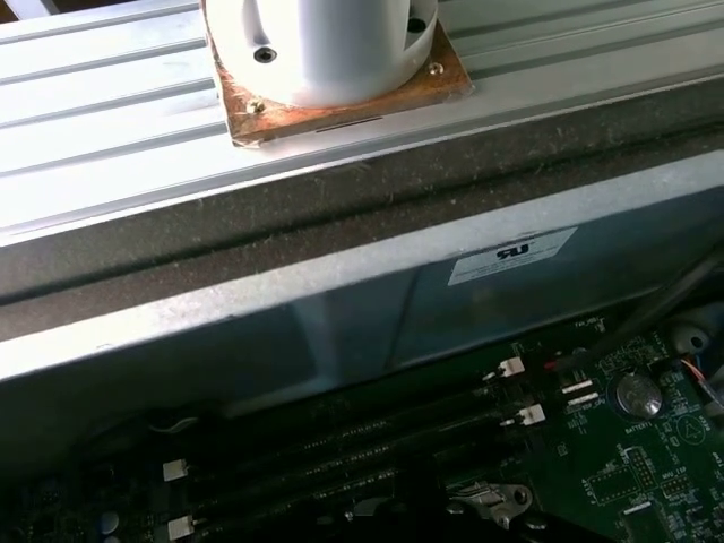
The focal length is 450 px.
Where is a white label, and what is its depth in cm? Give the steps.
Position in the image: (534, 249)
Opposite edges: (453, 272), (567, 240)
Apparent size = sqrt((567 - 453)**2 + (272 - 240)**2) = 118 px
Actual size ~ 3.0 cm
Depth = focal length * actual size / apparent size = 450 * 3.0 / 118 = 11.4 cm
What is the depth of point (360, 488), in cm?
18.5
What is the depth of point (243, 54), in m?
0.268
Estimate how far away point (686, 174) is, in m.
0.070
